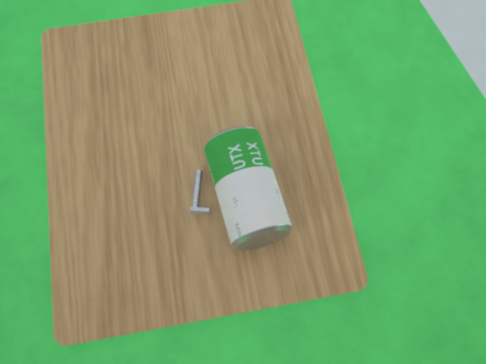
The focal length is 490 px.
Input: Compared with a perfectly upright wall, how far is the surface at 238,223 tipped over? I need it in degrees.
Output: 48
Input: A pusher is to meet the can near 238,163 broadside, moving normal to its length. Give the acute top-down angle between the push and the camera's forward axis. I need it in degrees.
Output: 74
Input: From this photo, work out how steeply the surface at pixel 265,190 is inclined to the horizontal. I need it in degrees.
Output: 26
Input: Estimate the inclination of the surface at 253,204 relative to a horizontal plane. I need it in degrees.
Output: 4
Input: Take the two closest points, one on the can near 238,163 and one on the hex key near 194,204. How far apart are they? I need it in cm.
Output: 1.6
